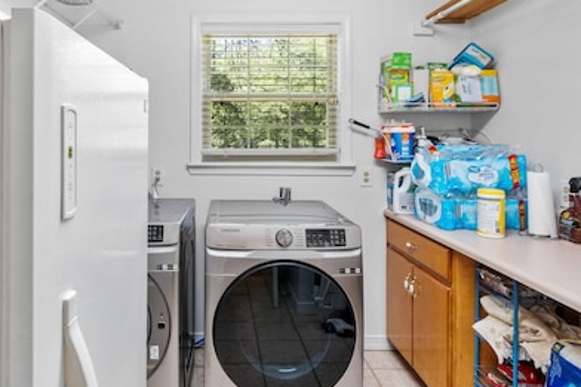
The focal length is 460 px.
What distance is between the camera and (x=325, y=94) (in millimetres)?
3042

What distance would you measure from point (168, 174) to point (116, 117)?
1965 mm

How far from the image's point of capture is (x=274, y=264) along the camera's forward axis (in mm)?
2016

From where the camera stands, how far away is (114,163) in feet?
3.21

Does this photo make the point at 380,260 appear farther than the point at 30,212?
Yes

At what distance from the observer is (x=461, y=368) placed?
2.23m

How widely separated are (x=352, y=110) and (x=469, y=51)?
781mm

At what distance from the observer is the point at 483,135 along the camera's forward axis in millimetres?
3042

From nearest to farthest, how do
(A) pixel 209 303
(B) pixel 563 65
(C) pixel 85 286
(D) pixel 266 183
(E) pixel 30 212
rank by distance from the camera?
(E) pixel 30 212, (C) pixel 85 286, (A) pixel 209 303, (B) pixel 563 65, (D) pixel 266 183

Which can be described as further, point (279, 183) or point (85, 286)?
point (279, 183)

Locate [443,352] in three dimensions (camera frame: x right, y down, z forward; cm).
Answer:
(69, 71, 230)

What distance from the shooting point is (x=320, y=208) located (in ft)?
8.62

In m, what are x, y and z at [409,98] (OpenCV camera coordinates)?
(0.71, -0.58, 2.83)

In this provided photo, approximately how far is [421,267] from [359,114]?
1.05 metres

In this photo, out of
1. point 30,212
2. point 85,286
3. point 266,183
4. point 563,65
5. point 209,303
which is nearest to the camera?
point 30,212

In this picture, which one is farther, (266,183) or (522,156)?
(266,183)

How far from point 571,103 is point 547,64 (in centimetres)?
26

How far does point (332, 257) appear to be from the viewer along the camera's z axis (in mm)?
2052

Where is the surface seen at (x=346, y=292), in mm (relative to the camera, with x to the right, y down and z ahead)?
(227, 418, 2069)

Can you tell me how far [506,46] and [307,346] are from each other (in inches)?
80.3

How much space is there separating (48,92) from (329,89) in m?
2.59

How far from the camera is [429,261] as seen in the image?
242 centimetres

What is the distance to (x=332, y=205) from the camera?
9.99 feet
